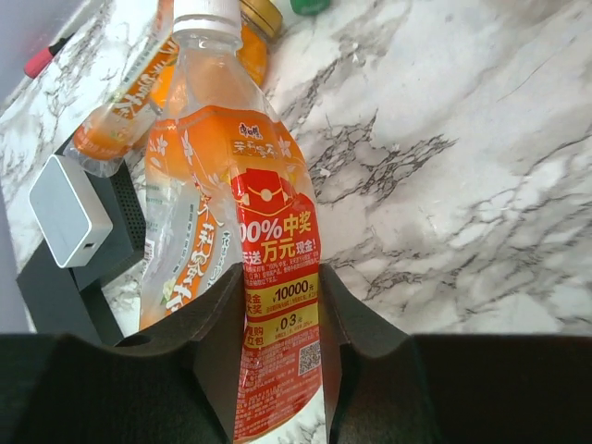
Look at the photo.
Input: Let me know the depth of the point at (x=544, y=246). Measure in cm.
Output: Somewhere near 21.0 cm.
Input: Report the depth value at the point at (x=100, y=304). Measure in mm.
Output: About 389 mm from the camera.
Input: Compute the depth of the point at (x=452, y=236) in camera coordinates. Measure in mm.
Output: About 233 mm.
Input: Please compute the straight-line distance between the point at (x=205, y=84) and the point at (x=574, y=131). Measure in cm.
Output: I'd say 20.3 cm.
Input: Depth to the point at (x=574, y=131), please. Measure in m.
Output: 0.203 m or so.
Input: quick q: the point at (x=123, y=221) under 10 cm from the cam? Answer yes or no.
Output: No
